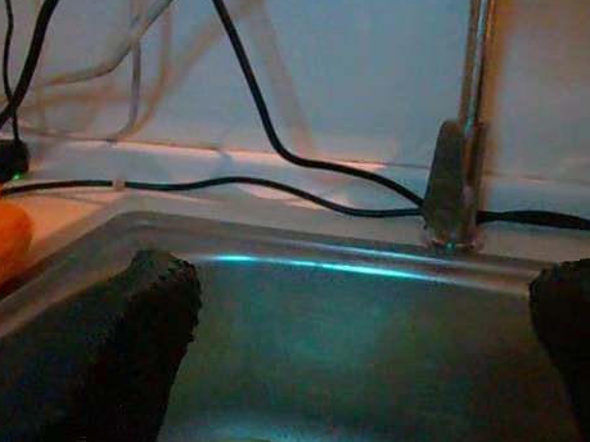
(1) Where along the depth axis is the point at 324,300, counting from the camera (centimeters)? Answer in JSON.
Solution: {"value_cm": 35.5}
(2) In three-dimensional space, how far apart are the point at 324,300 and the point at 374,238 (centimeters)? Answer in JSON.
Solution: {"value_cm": 6.3}
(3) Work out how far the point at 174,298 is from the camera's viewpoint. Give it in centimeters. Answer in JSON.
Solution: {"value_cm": 8.9}
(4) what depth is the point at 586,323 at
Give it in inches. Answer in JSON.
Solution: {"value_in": 3.2}
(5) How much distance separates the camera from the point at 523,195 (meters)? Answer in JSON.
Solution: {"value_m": 0.382}
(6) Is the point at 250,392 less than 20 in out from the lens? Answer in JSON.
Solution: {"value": true}
